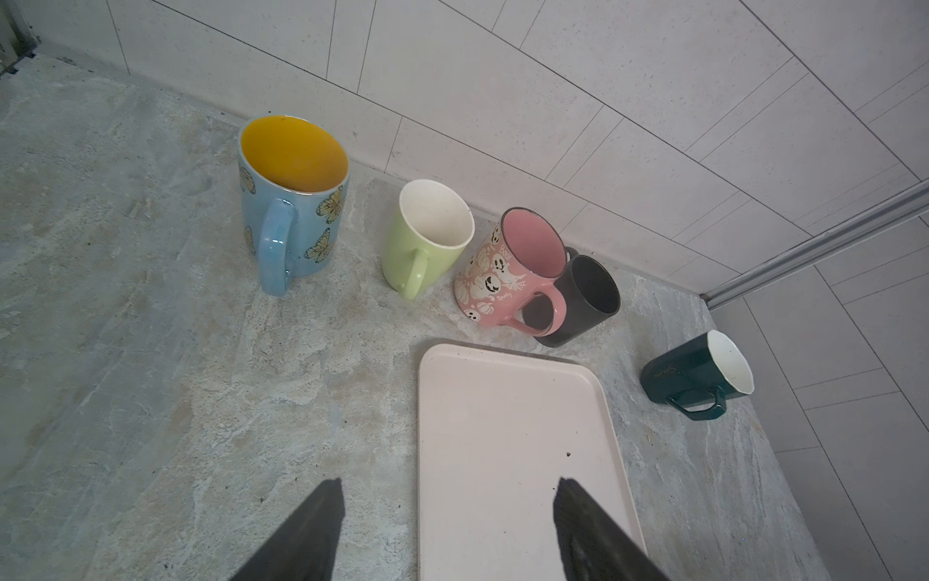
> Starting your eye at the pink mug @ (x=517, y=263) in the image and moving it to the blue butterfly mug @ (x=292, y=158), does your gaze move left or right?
left
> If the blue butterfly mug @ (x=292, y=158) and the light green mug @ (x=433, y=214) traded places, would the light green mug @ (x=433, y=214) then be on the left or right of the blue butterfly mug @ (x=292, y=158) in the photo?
left
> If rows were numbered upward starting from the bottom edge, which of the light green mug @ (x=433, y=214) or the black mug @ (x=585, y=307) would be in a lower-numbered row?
the black mug
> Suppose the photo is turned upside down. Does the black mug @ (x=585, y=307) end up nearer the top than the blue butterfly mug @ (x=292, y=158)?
yes
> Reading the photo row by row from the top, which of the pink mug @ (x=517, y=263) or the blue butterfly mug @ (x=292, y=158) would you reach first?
the blue butterfly mug
